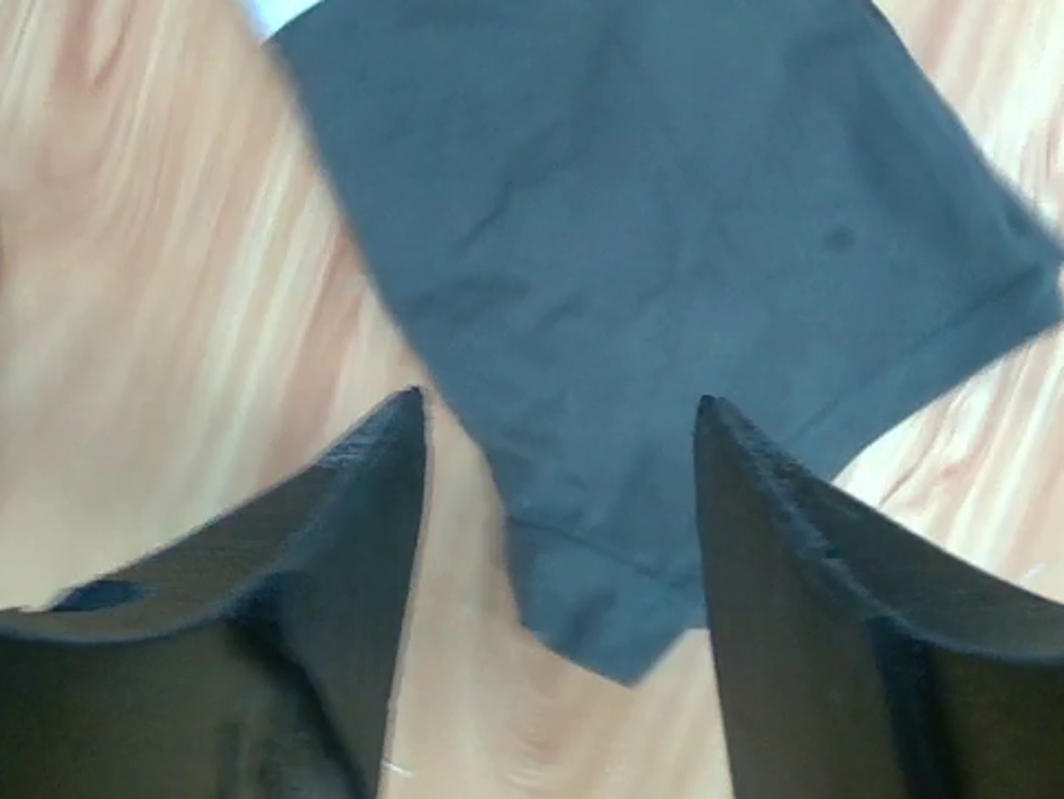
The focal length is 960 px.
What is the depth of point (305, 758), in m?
0.08
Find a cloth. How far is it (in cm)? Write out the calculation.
Location: (678, 206)
Opposite edges: (390, 306), (915, 64)
Apparent size = sqrt((915 - 390)**2 + (306 - 64)**2) = 578 px
Actual size ~ 16.9 cm
Distance = focal length * actual size / apparent size = 960 * 16.9 / 578 = 28.1 cm
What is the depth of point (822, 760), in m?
0.08
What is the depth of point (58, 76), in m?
0.28
